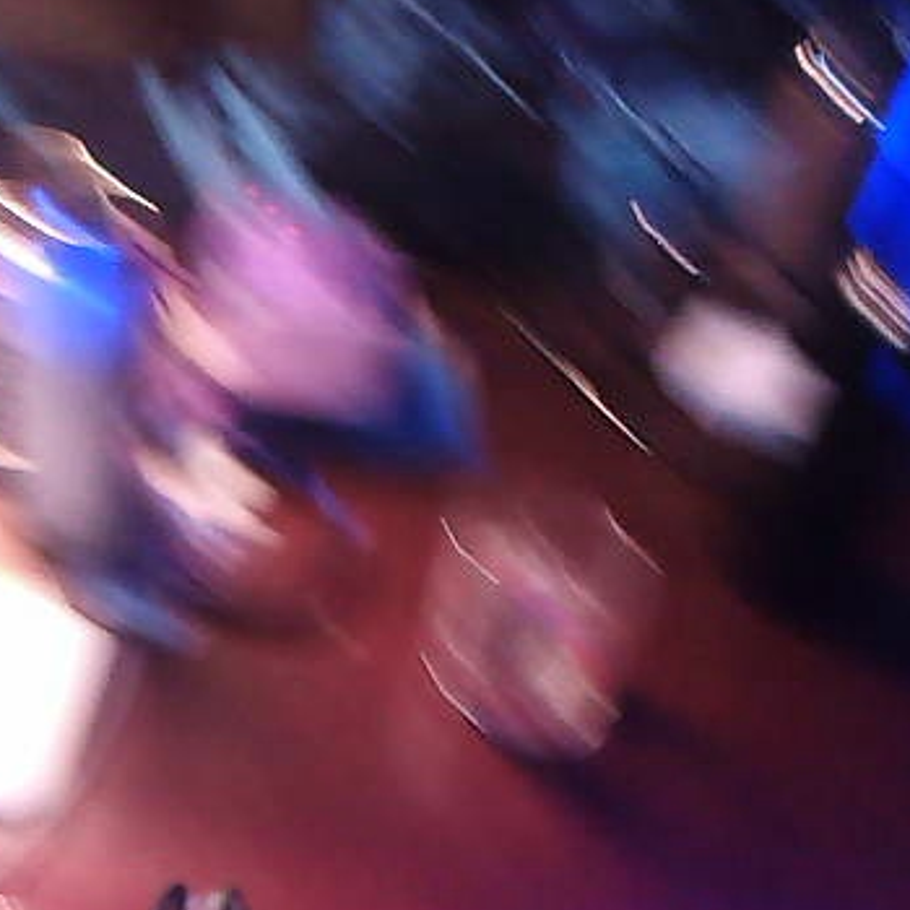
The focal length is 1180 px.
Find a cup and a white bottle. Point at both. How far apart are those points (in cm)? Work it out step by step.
Cup: at (534, 627), depth ≈ 49.6 cm
White bottle: at (68, 391), depth ≈ 55.2 cm
Gap in the image plane ≈ 23.1 cm
Depth gap = 55.2 − 49.6 = 5.6 cm
Distance = √(gap in the image plane² + depth gap²) = √(23.1² + 5.6²) = 23.8 cm
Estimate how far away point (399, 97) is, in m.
0.94
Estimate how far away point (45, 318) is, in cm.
52.7
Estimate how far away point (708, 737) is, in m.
0.56
